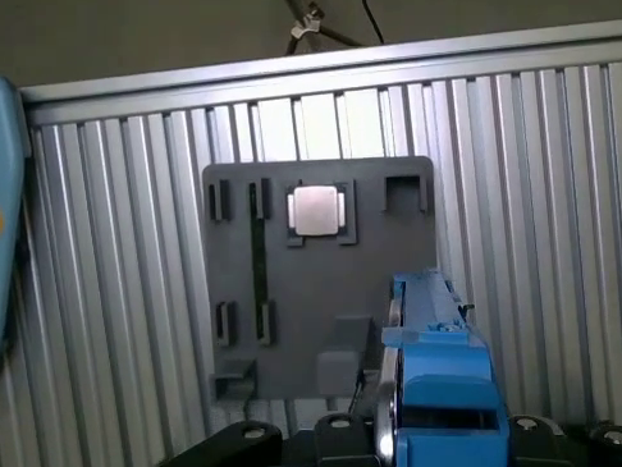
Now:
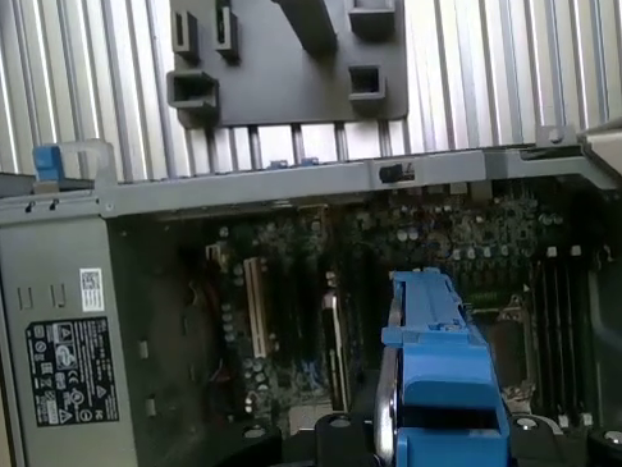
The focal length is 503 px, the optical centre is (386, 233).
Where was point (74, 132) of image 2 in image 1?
[115, 404]
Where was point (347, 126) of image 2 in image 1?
hidden
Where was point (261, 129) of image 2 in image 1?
[298, 404]
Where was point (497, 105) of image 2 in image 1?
[527, 381]
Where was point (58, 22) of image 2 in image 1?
[98, 299]
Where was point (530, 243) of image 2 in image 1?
out of view
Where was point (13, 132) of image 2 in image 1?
[55, 404]
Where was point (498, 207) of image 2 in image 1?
out of view
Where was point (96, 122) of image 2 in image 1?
[137, 395]
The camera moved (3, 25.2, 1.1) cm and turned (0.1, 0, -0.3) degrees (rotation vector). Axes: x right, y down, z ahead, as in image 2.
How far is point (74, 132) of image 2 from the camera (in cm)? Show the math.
Match in image 1: (115, 404)
Lens distortion: small
Without the rotation = (115, 404) rotated by (-0.1, 0, 0.3) degrees = (114, 404)
Parallax in y = 404 - 132 = 272 px
Pixels from centre = 404 - 233 = 171 px
Depth = (focal length * move down - pixels from centre * move ahead) / parallax = (503 * 25.2 - 171 * 1.1) / 272 = (12675.6 - 188.1) / 272 = 12487.5 / 272 = 45.9 cm
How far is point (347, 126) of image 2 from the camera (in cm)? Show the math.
Match in image 1: hidden, so can't triangulate
Depth ≈ 44.8 cm
